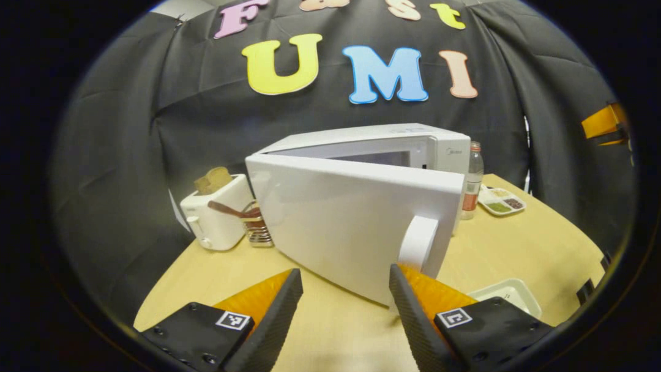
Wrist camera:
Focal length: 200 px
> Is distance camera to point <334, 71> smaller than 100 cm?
yes
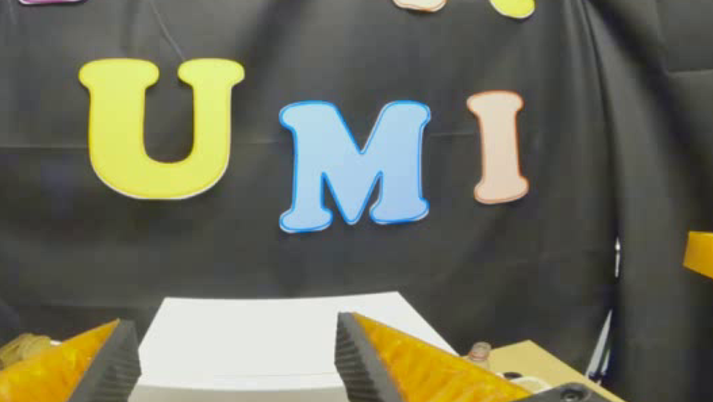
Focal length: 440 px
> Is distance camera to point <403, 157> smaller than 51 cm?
no
